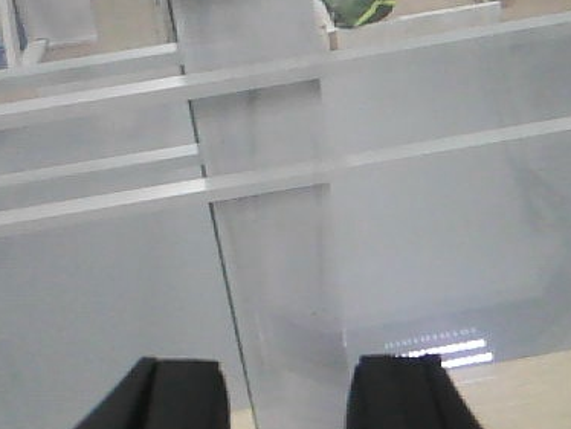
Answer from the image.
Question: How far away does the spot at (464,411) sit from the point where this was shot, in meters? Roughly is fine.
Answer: 0.10 meters

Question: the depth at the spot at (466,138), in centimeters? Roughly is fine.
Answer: 45 centimeters

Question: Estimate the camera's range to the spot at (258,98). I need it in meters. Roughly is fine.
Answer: 0.45 meters

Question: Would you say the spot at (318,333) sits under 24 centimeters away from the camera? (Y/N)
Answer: N

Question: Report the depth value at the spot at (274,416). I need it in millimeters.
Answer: 531 millimeters

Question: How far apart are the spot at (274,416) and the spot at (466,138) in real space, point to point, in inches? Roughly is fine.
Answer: 9 inches

